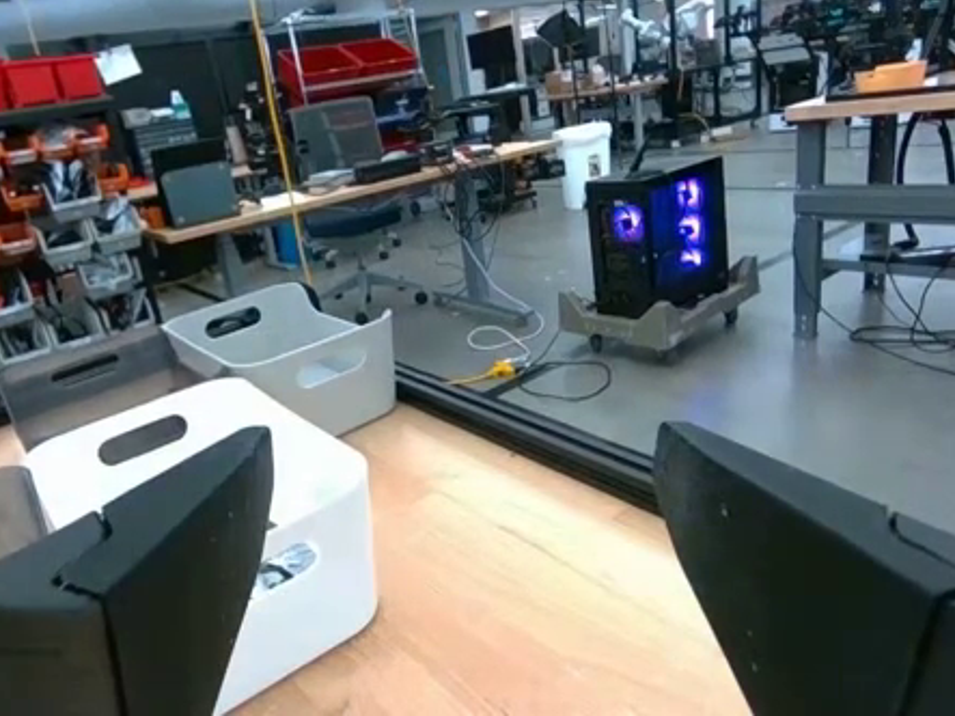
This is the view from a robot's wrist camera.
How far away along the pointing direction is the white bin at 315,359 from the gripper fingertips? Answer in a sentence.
For the fingertips to be even with the white bin at 315,359, the arm must advance 0.382 m.
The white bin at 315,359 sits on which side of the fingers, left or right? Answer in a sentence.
With respect to the fingers, the white bin at 315,359 is located on the left.
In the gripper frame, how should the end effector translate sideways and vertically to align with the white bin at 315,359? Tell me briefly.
You'd move 0.070 m left and 0.147 m down.
